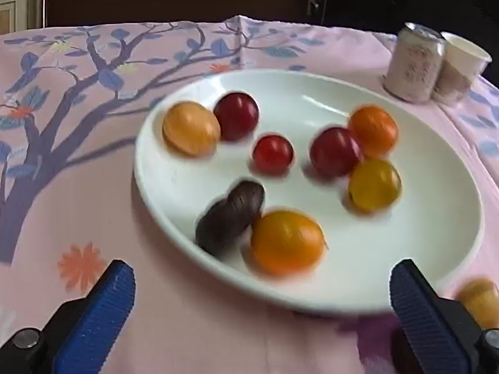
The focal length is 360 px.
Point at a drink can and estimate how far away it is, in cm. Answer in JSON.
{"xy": [414, 71], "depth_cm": 39.9}
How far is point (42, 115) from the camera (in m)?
0.293
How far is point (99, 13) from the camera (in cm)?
93.1
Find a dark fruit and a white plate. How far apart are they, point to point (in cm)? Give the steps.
Dark fruit: pixel (232, 218), depth ≈ 18.3 cm
White plate: pixel (437, 206), depth ≈ 25.6 cm
Difference in the image plane ≈ 15.1 cm
Depth difference = 25.6 - 18.3 = 7.3 cm
Straight-line distance = √(difference in the image plane² + depth difference²) = √(15.1² + 7.3²) = 16.8 cm
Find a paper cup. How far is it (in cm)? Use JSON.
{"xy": [464, 68], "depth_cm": 39.3}
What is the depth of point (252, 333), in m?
0.176
